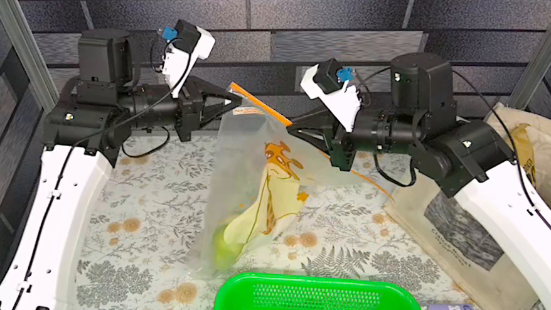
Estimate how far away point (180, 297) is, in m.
0.942
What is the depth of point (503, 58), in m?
1.097
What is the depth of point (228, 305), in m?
0.843
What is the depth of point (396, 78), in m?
0.539
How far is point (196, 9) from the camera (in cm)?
100.0
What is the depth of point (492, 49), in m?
1.080
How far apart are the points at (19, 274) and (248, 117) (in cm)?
37.2
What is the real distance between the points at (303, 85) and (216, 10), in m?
0.522
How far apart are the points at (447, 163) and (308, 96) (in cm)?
18.6
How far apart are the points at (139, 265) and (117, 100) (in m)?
0.527
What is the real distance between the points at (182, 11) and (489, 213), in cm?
77.6
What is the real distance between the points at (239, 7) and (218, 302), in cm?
62.3
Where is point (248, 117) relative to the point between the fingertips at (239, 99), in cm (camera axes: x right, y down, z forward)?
1.3, 2.4, 1.5
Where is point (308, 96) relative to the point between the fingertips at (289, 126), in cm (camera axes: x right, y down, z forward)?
1.8, -2.8, -9.6
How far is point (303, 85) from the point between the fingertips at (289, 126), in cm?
11.0
